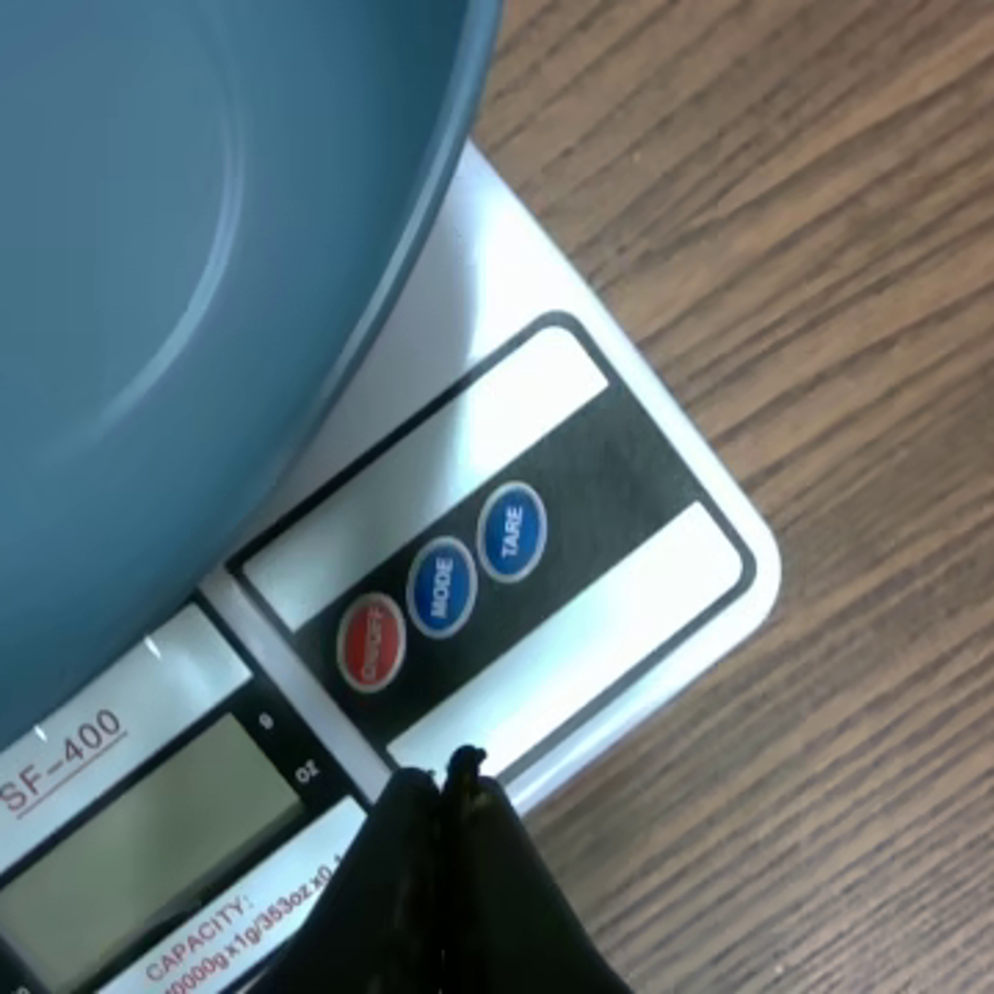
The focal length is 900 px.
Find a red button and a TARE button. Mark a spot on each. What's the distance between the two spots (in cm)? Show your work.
Red button: at (371, 633), depth ~ 14.3 cm
TARE button: at (443, 570), depth ~ 14.3 cm
Difference in the image plane ~ 1.5 cm
Depth difference = 14.3 - 14.3 = 0.0 cm
Straight-line distance = sqrt(difference in the image plane**2 + depth difference**2) = sqrt(1.5**2 + 0.0**2) = 1.5 cm
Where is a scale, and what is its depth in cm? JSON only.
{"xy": [498, 570], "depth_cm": 14.4}
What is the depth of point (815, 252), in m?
0.165
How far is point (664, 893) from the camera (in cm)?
15.8
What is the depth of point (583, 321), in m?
0.144
